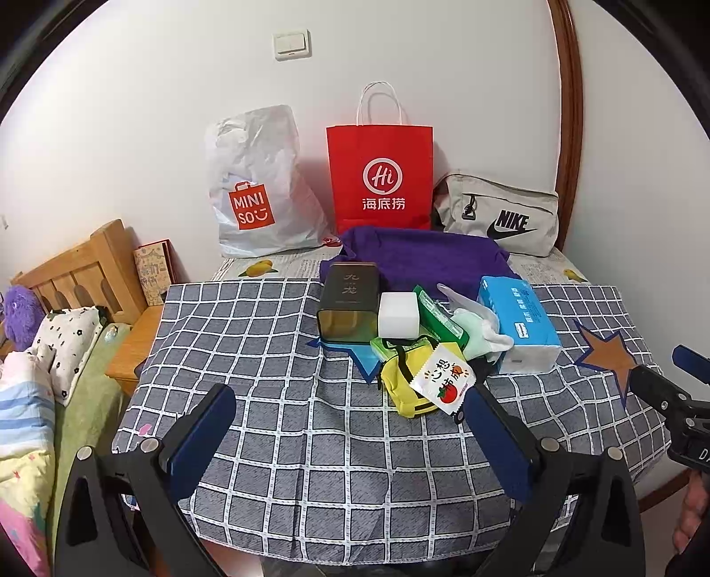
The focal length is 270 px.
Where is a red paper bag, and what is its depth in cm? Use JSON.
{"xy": [380, 165], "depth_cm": 52.5}
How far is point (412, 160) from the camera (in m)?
0.513
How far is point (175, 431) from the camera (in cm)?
6.7
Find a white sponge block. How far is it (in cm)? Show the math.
Position in the image: (398, 317)
Edge pixels: (378, 315), (419, 315)
Span in the image = 419 - 378 = 41 px
Real span ≈ 4.9 cm
Distance = focal length * real span / span in the image = 270 * 4.9 / 41 = 32.3 cm
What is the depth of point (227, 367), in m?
0.347
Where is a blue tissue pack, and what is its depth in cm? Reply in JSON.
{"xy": [536, 349], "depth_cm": 28.0}
